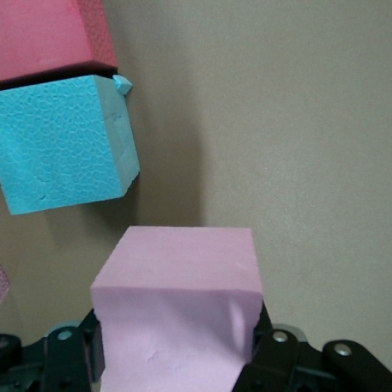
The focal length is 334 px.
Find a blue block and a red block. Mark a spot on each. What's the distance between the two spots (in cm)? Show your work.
Blue block: pixel (56, 143), depth ≈ 15.6 cm
Red block: pixel (21, 23), depth ≈ 14.2 cm
Difference across the image ≈ 5.1 cm
Depth difference = 15.6 - 14.2 = 1.4 cm
Straight-line distance = sqrt(difference across the image^2 + depth difference^2) = sqrt(5.1^2 + 1.4^2) = 5.3 cm
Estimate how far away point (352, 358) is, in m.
0.10
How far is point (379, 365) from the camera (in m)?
0.10
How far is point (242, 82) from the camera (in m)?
0.21
